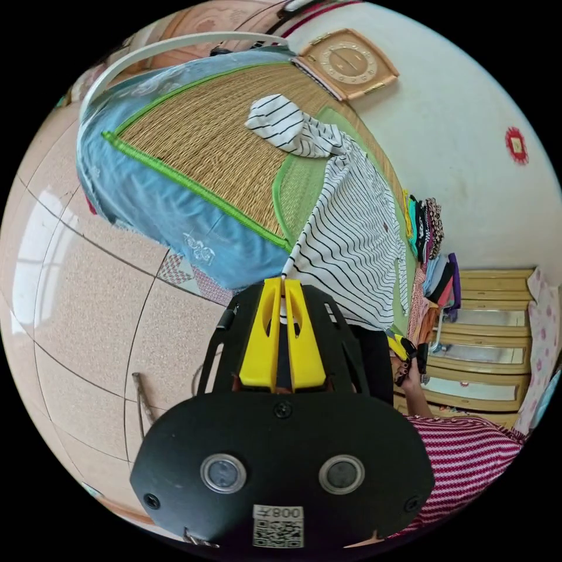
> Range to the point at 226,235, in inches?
Roughly 9.0 inches from the viewpoint.
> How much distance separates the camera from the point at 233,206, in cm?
19.3 centimeters.
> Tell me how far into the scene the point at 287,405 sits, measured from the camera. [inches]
Roughly 1.9 inches from the viewpoint.
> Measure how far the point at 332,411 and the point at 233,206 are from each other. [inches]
It's about 8.9 inches.
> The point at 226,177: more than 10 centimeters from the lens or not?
Yes.
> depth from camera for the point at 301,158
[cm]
It's about 27.9 centimeters away.
